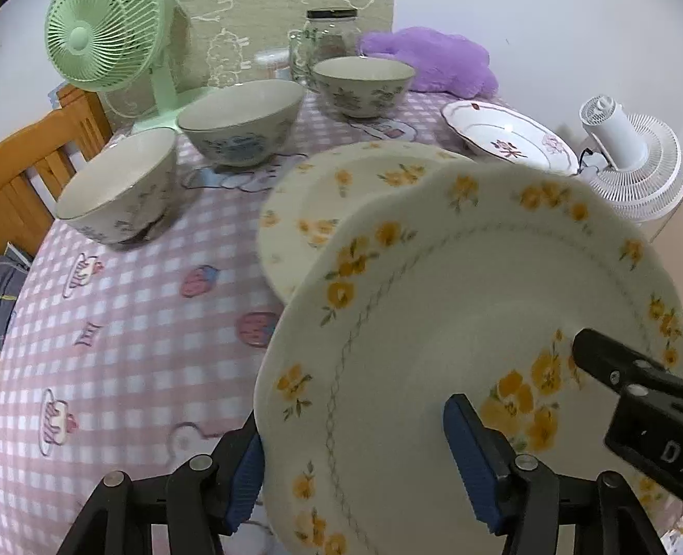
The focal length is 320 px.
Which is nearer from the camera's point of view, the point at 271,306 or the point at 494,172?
the point at 494,172

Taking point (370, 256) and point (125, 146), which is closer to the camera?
point (370, 256)

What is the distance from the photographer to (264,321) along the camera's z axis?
0.195 metres

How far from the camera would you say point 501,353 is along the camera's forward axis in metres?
0.121

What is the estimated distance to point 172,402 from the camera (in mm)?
163

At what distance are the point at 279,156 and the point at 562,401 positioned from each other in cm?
31.7

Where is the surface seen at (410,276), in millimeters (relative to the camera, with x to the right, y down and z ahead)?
(26, 0, 117)

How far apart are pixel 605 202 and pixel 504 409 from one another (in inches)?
4.19

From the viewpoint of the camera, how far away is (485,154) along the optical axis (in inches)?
10.84

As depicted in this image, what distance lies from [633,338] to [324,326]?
0.154 meters

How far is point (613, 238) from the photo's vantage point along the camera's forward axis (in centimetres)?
11.0

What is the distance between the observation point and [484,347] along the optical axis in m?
0.122

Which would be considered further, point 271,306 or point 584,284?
point 271,306

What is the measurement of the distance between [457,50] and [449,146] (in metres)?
0.228

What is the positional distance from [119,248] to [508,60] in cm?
69.4

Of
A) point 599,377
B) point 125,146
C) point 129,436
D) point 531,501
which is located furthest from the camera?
point 125,146

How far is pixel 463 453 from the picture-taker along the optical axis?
0.084 m

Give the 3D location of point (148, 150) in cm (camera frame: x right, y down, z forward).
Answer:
(-18.0, -12.3, 24.2)

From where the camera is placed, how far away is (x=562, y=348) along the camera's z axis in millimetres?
119

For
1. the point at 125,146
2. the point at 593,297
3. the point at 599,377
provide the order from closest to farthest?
the point at 599,377 < the point at 593,297 < the point at 125,146

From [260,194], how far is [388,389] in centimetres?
21.8

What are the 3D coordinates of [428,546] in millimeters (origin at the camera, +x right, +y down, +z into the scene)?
(33, 106, 90)

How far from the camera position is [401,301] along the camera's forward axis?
0.383 ft
